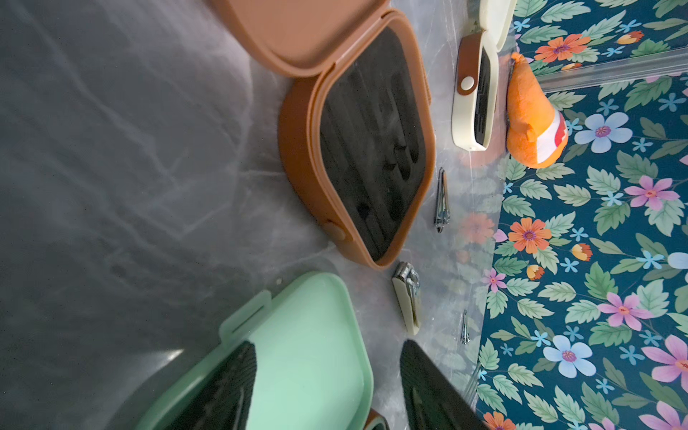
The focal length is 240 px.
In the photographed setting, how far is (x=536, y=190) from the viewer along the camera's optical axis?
2.041 feet

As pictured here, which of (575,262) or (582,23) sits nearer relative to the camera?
(582,23)

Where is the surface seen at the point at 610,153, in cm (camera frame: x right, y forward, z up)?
(63.2, 54.4, 13.4)

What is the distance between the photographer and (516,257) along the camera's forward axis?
0.642 m

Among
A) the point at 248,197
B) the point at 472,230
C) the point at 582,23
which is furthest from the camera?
the point at 582,23

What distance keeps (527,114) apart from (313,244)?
1.798ft

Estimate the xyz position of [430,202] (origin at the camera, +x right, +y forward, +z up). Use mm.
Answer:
(97, 239, 13)

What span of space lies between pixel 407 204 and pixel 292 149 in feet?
0.331

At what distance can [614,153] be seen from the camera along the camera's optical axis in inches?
21.31

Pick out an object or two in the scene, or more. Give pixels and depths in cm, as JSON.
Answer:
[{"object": "silver clipper", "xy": [442, 201], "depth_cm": 25.4}, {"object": "mint lid", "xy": [309, 334], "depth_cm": 12.5}, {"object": "cream case", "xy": [473, 94], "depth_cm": 23.9}, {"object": "brown case", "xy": [297, 149], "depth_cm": 9.2}, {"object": "cream-handled clipper", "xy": [407, 301], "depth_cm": 20.4}, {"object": "orange fish toy", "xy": [532, 122], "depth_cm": 46.1}]

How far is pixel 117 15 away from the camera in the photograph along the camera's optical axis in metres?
0.060

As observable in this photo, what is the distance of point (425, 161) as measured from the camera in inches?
7.02

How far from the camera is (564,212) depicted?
58.7cm

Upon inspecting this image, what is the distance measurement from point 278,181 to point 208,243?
3.5cm

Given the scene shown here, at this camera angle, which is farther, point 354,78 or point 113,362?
point 354,78

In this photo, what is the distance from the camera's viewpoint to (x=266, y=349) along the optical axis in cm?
10.6

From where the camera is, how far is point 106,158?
0.062 meters

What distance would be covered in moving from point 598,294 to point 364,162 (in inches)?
29.51
